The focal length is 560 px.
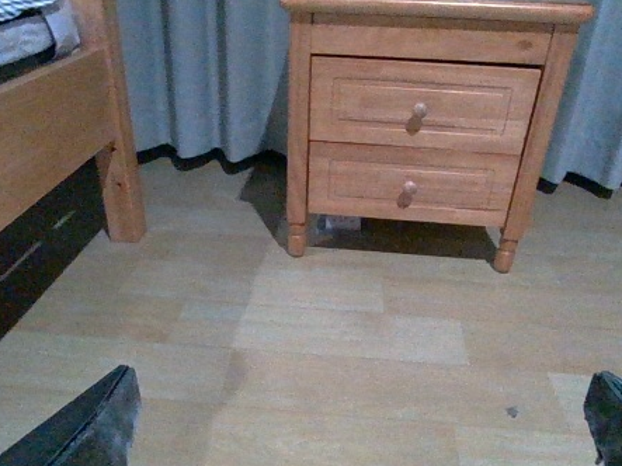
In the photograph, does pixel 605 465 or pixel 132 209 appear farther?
pixel 132 209

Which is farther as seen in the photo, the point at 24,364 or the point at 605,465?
the point at 24,364

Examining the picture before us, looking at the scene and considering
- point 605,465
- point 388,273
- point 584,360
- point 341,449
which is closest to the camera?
point 605,465

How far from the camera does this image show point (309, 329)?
3.072 feet

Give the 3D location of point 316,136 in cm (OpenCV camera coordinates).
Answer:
(1.0, -16.9, 101.0)

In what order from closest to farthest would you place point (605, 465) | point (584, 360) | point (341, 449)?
1. point (605, 465)
2. point (341, 449)
3. point (584, 360)

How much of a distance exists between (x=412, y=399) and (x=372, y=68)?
53.8 cm

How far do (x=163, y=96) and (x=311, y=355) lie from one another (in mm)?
791

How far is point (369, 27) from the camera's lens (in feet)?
3.00

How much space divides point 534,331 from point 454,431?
0.29 metres

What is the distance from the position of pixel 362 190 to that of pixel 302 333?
0.29m

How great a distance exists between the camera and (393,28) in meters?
0.91

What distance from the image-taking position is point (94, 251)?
1.13 metres

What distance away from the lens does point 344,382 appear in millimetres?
823

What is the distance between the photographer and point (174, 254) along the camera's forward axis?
113.6cm

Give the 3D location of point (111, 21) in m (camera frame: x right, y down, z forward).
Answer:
(-0.332, -0.351, 0.955)

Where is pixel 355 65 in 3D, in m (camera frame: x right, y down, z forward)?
(0.075, -0.277, 0.953)

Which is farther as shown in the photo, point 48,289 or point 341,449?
point 48,289

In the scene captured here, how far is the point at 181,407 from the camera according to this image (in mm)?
766

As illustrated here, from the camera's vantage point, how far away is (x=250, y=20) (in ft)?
4.10

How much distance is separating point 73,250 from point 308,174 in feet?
1.66

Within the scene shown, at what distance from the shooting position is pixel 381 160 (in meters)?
1.02

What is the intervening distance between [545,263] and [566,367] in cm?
32.9
